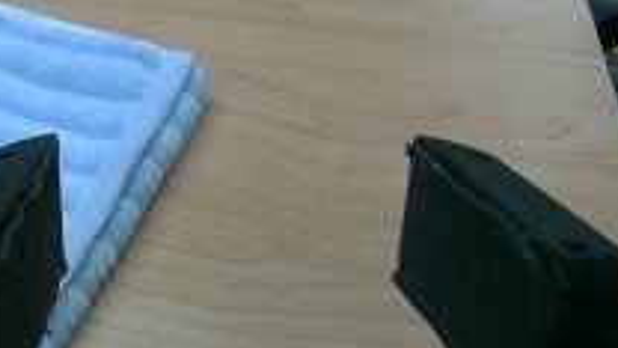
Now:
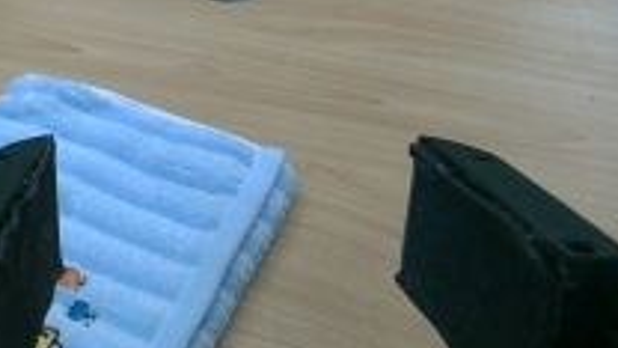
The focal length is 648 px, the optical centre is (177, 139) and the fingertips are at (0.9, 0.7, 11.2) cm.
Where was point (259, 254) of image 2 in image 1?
[167, 161]
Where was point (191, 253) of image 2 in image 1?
[91, 163]
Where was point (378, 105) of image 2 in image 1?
[299, 10]
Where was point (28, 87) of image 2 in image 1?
out of view
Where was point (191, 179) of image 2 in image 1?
[92, 89]
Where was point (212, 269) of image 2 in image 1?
[112, 177]
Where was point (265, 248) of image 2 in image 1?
[174, 155]
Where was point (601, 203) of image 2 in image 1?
[530, 92]
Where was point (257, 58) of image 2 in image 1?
out of view
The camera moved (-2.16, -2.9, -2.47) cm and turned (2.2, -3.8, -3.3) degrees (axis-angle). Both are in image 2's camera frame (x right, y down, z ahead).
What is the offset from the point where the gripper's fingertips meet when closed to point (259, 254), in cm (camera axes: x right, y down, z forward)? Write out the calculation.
Match in image 1: (167, 161)
Lens distortion: small
Corrected for the turn = (167, 161) rotated by (-2.2, 3.8, 3.3) degrees = (208, 187)
Parallax in y = 187 - 254 = -67 px
Pixels from centre = 187 - 139 = 48 px
Depth = (focal length × move down - pixels from centre × move ahead) / parallax = (648 × (-2.9) - 48 × (-2.47)) / (-67) = (-1879.2 - (-118.56)) / (-67) = -1760.64 / (-67) = 26.3 cm
Right of the camera = (x - centre x) × depth / focal length = (259 - 177) × 26.3 / 648 = 3.3 cm
Down from the camera = (y - centre y) × depth / focal length = (254 - 139) × 26.3 / 648 = 4.7 cm
From the fingertips = (right, down, depth) - fingertips = (3.3, 4.7, 26.3) - (0.9, 0.7, 11.2) = (2.4, 4.0, 15.1) cm
Is that point where the fingertips would close? no
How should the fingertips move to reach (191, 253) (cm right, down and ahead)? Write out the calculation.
Match in image 1: (91, 163)
Lens distortion: small
Corrected for the turn = (91, 163) rotated by (-2.2, 3.8, 3.3) degrees = (132, 184)
Parallax in y = 184 - 253 = -69 px
Pixels from centre = 184 - 139 = 45 px
Depth = (focal length × move down - pixels from centre × move ahead) / parallax = (648 × (-2.9) - 45 × (-2.47)) / (-69) = (-1879.2 - (-111.15)) / (-69) = -1768.05 / (-69) = 25.6 cm
Right of the camera = (x - centre x) × depth / focal length = (191 - 177) × 25.6 / 648 = 0.6 cm
Down from the camera = (y - centre y) × depth / focal length = (253 - 139) × 25.6 / 648 = 4.5 cm
From the fingertips = (right, down, depth) - fingertips = (0.6, 4.5, 25.6) - (0.9, 0.7, 11.2) = (-0.3, 3.8, 14.4) cm
Is that point where the fingertips would close? no
